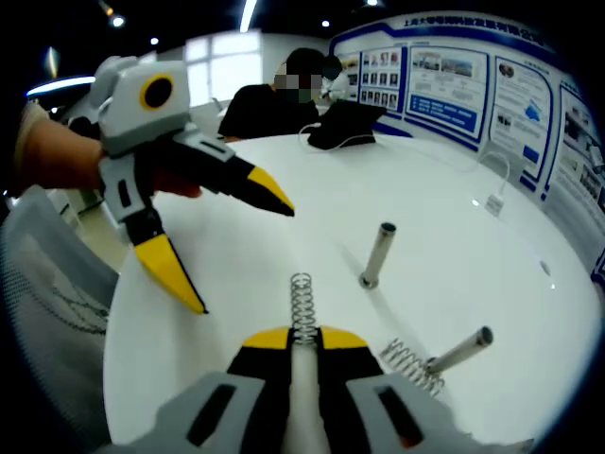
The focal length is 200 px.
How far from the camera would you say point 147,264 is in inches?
2.92

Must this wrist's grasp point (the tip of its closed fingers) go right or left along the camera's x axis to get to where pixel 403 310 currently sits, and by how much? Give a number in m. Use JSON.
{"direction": "right", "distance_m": 0.072}

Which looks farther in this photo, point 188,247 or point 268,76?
point 268,76

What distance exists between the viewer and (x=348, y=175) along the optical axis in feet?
1.050

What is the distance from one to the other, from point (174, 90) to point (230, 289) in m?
0.161

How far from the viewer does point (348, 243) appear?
0.192 metres

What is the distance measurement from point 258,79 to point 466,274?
4.613m

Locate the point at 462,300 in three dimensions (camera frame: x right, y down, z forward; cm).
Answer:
(14.4, 6.1, 13.3)

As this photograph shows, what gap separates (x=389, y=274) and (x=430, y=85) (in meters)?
2.633

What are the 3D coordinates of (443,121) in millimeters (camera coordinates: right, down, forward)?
(1568, -1274, 1584)

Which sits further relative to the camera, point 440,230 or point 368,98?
point 368,98

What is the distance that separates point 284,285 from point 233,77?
4574mm

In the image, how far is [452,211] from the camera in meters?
0.249

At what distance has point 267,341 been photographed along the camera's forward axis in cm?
8.1

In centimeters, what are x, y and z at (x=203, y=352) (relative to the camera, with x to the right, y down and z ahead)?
(-6.9, 8.0, 10.4)

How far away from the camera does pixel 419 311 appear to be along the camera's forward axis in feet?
0.428

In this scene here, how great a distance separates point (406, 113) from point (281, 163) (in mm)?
2647

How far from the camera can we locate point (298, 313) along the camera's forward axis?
0.131 meters

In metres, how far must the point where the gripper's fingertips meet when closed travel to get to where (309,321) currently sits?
0.003

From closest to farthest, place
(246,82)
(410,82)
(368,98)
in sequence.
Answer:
(410,82) < (368,98) < (246,82)

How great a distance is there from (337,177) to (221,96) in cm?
438.3

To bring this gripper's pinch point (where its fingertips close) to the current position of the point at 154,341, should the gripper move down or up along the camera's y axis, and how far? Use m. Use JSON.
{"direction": "down", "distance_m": 0.020}

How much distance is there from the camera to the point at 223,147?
0.485 ft

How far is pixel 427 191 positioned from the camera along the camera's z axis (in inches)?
11.61

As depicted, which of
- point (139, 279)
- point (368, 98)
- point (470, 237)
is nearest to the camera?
point (139, 279)

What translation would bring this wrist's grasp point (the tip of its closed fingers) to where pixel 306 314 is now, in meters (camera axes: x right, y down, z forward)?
(-0.003, -0.005, 0.006)

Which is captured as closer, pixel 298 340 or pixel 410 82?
pixel 298 340
